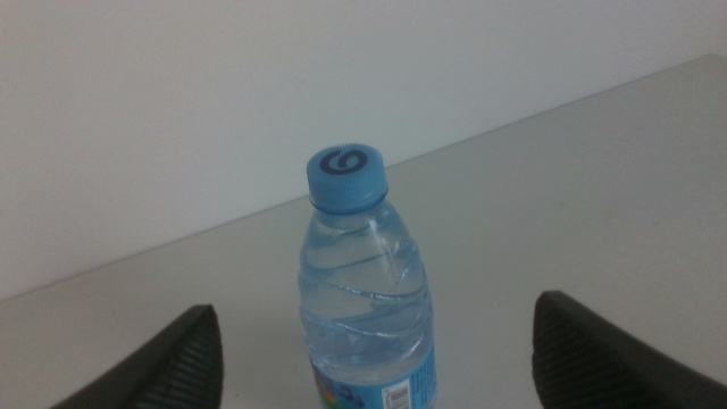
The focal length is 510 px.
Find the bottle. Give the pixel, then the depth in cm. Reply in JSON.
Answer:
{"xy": [366, 301], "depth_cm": 22.4}

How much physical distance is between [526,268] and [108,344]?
11.98 inches

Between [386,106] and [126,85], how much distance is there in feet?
0.714

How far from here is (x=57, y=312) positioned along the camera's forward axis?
390 millimetres

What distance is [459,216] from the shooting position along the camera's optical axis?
445mm

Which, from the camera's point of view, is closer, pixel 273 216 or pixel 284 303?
pixel 284 303

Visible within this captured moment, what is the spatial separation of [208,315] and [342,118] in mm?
368

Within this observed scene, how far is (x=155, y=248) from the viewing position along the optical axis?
1.477ft

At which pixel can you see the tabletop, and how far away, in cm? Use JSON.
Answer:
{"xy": [591, 193], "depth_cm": 45.6}

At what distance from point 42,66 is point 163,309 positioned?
0.608 ft

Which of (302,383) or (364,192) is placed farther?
(302,383)

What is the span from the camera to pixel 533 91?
0.544m

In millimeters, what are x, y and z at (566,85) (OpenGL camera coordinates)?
(213, 131, -558)

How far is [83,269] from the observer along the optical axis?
1.421ft

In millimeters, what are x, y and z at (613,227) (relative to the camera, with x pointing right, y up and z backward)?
(197, -17, -415)

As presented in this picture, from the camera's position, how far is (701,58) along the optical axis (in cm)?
63.1

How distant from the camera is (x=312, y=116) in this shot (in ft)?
1.472

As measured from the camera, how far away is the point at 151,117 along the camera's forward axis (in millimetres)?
389

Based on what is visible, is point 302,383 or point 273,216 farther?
point 273,216
